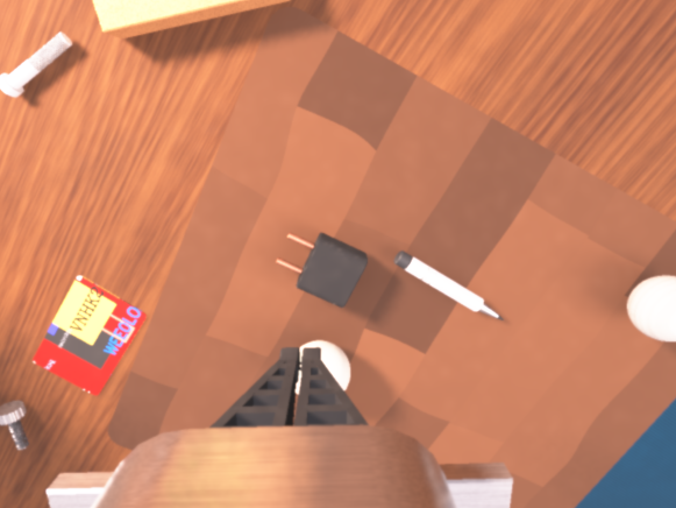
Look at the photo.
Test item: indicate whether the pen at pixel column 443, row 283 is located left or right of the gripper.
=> Right.
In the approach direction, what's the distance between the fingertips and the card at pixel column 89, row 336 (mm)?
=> 137 mm.
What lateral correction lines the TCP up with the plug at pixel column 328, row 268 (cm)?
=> 1.2 cm right.
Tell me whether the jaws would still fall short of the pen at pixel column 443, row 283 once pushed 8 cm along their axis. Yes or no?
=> Yes.
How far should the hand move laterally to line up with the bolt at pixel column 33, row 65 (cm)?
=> 15.8 cm left.
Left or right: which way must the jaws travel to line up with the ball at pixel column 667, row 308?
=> Right.
